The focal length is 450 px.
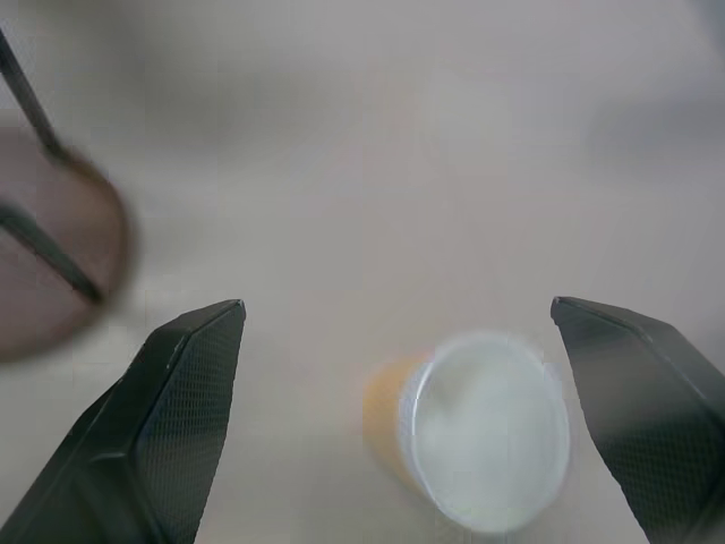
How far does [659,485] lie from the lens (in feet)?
0.22

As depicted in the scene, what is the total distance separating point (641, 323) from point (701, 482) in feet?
0.08

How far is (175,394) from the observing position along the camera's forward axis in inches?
2.63

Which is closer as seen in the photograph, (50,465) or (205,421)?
(50,465)

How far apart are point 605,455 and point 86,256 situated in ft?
0.72

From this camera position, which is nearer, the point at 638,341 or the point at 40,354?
the point at 638,341

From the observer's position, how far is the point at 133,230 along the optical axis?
22.0 cm

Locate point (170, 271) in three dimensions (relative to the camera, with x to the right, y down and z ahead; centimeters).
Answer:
(-9.3, 0.0, 22.4)

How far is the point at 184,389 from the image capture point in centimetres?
7.0

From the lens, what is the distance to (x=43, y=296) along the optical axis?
200 mm

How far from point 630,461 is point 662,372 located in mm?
18

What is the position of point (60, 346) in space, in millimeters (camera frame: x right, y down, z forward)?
(-133, 33, 199)

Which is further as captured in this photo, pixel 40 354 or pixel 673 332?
pixel 40 354

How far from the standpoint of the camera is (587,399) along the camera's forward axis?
0.09m

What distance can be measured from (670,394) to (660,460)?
0.42 inches

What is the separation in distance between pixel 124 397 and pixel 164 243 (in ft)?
0.58

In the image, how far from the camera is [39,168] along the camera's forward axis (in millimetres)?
208

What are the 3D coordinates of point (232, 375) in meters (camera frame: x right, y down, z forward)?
(-0.027, 0.022, 0.096)

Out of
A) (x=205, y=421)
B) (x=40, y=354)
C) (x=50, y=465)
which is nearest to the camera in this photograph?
(x=50, y=465)

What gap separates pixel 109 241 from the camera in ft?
0.70

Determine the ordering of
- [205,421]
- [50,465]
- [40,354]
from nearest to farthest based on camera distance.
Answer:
[50,465], [205,421], [40,354]

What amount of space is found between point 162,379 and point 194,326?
0.045ft

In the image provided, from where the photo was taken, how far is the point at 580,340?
9.2cm
